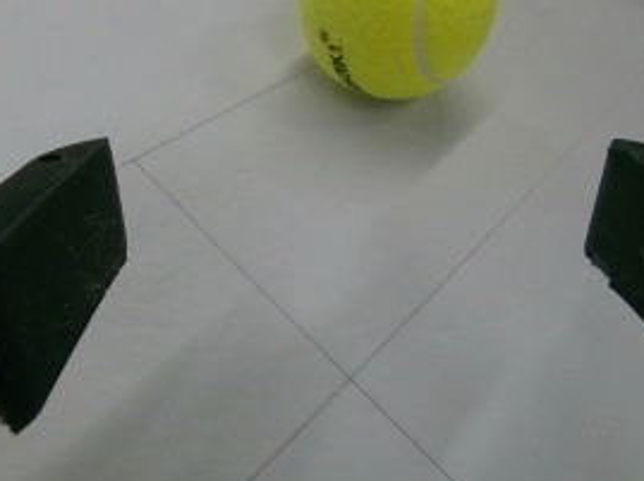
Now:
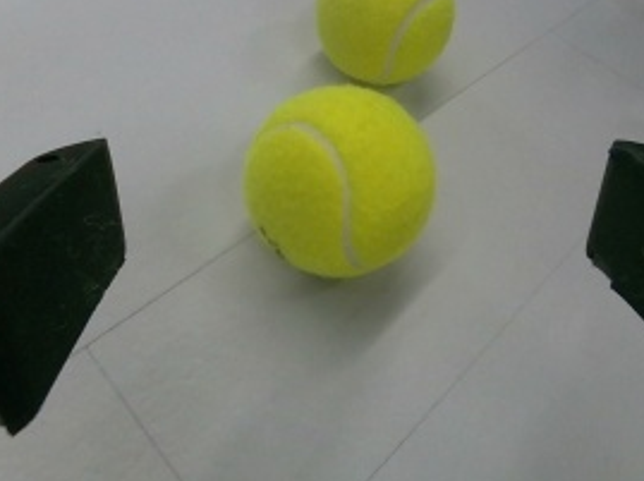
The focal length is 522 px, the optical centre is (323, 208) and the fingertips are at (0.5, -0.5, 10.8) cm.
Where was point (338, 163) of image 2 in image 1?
out of view
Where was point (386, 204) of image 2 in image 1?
out of view
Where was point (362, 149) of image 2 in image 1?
out of view
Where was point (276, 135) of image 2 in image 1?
out of view
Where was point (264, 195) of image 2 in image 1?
out of view
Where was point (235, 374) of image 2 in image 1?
[296, 187]
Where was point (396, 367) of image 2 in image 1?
[459, 187]
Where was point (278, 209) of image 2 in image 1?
out of view
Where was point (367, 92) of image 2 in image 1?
out of view
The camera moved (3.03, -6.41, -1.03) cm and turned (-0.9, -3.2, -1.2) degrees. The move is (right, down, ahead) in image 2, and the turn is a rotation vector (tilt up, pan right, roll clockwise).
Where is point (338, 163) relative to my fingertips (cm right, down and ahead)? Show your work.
Match in image 1: out of view, so can't triangulate
Depth by eye ≈ 15.3 cm
Right of the camera = (x − centre x) × depth / focal length = (338 − 323) × 15.3 / 522 = 0.4 cm
Down from the camera = (y − centre y) × depth / focal length = (163 − 208) × 15.3 / 522 = -1.3 cm
Offset = (right, down, depth) − fingertips = (0.4, -1.3, 15.3) − (0.5, -0.5, 10.8) = (-0.1, -0.8, 4.5) cm
Is that point where the fingertips would close? no
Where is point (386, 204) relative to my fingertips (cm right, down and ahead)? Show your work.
Match in image 1: out of view, so can't triangulate
Depth by eye ≈ 15.6 cm
Right of the camera = (x − centre x) × depth / focal length = (386 − 323) × 15.6 / 522 = 1.9 cm
Down from the camera = (y − centre y) × depth / focal length = (204 − 208) × 15.6 / 522 = -0.1 cm
Offset = (right, down, depth) − fingertips = (1.9, -0.1, 15.6) − (0.5, -0.5, 10.8) = (1.4, 0.4, 4.8) cm
Is that point where the fingertips would close? no
